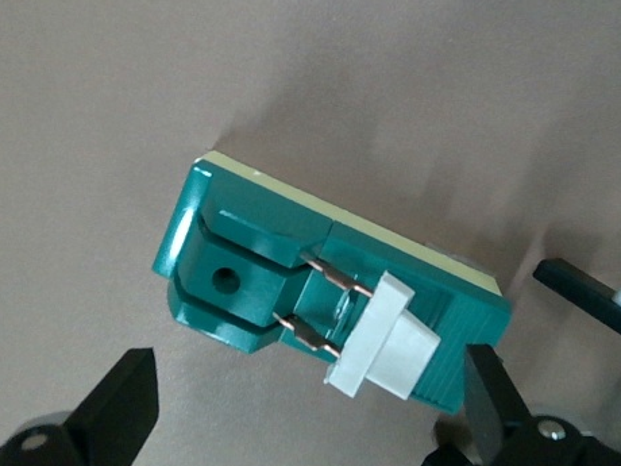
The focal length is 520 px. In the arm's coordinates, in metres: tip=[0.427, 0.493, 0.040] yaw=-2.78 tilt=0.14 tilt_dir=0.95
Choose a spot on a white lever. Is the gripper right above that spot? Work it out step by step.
White lever: pixel (384, 346)
Spot straight below the gripper: (312, 352)
Offset right in the picture ≈ 0.023 m
Offset up in the picture ≈ 0.005 m
Picture right, in the arm's axes = (cos(yaw), sin(yaw)) = (cos(-2.78), sin(-2.78)) = (-0.935, -0.354)
Picture up, in the arm's axes = (-sin(yaw), cos(yaw)) = (0.354, -0.935)
Move = offset right × picture right + offset up × picture up = 0.023 × (-0.935, -0.354) + 0.005 × (0.354, -0.935) = (-0.020, -0.013) m
Target = tip + move = (0.427, 0.493) + (-0.020, -0.013) = (0.407, 0.480) m
Length of the move = √((-0.020)² + (-0.013)²) = 0.024 m
Lined up (within 0.02 m)? 0.024 ≥ 0.02, so no
